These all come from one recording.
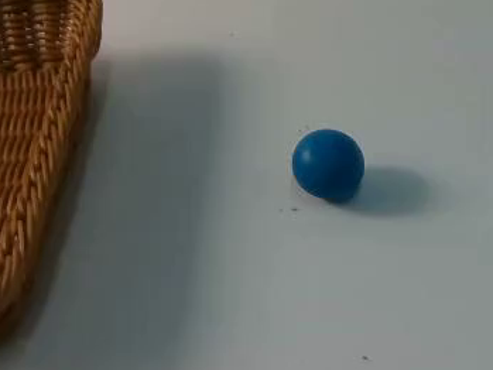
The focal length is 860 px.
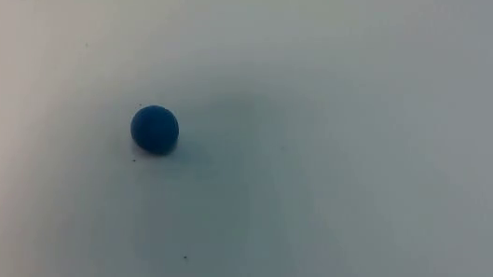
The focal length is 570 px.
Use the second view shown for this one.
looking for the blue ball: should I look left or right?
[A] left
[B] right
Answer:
[A]
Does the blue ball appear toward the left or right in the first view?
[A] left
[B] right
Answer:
[B]
